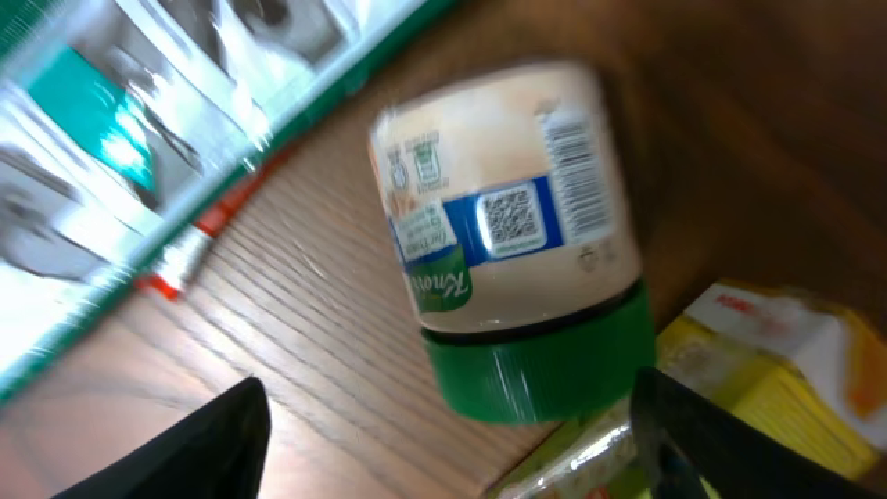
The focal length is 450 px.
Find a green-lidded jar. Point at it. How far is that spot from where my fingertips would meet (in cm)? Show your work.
Where the fingertips would meet: pixel (438, 412), depth ~ 9.5 cm
Green-lidded jar: pixel (506, 264), depth ~ 10.3 cm
Forward = object depth - fingertip depth = 10.3 - 9.5 = 0.8 cm
Right of the fingertips ~ 1.6 cm
Down from the fingertips ~ -3.1 cm
Distance = sqrt(forward**2 + right**2 + down**2) = sqrt(0.8**2 + 1.6**2 + (-3.1)**2) = 3.6 cm
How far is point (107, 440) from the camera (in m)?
0.17
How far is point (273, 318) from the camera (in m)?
0.17
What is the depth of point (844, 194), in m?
0.17
